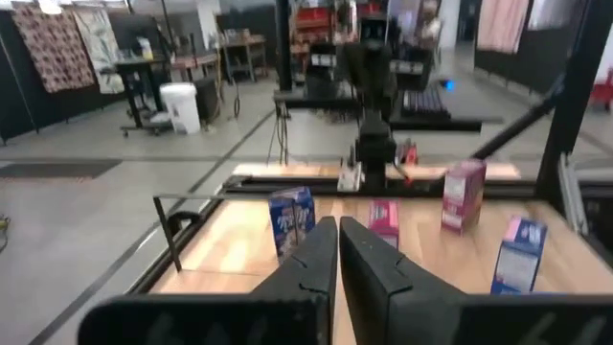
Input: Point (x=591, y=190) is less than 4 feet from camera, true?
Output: yes
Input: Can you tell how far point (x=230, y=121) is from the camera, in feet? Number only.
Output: 15.3
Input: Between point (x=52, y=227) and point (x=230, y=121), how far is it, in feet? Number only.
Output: 8.9
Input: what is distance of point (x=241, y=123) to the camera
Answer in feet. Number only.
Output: 14.8
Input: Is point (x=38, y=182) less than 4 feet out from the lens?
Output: no
